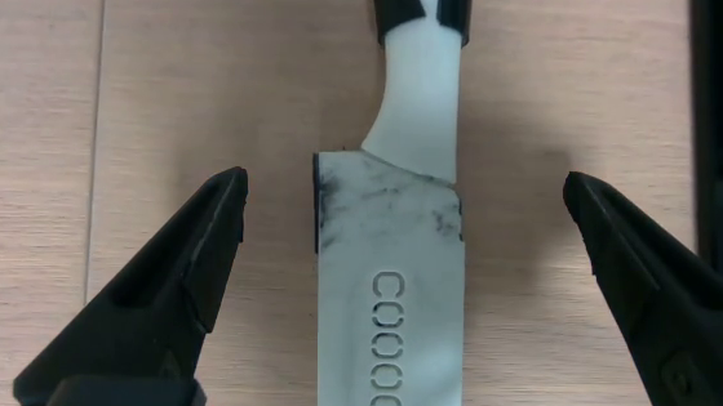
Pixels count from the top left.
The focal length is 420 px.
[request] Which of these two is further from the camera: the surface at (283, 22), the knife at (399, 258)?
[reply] the surface at (283, 22)
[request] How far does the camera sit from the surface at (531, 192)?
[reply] about 137 millimeters
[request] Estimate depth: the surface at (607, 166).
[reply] about 138 millimeters
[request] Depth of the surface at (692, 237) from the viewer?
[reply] about 137 millimeters
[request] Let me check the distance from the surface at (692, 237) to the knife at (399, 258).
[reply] about 103 millimeters
